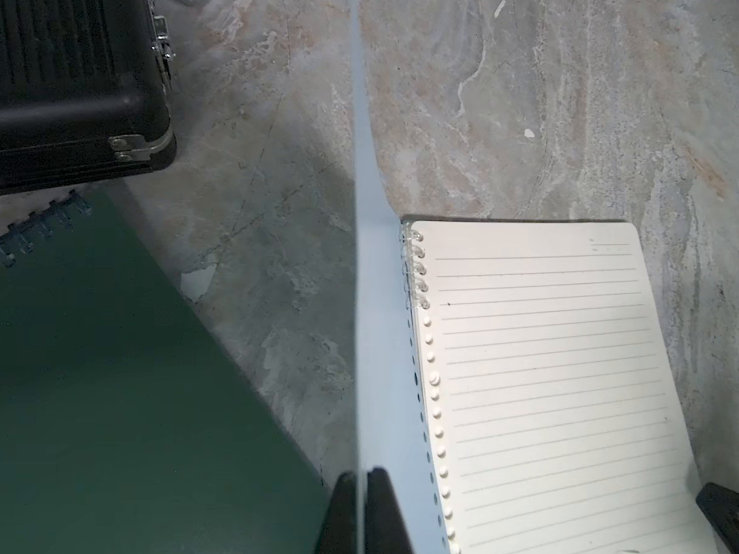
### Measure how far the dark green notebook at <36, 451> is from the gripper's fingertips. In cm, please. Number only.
17.1

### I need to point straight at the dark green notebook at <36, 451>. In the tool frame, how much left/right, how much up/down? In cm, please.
14.4 left; 6.8 down

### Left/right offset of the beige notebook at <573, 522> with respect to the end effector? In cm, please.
12.0 right

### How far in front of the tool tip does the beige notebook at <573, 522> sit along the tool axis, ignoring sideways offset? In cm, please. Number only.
8.2

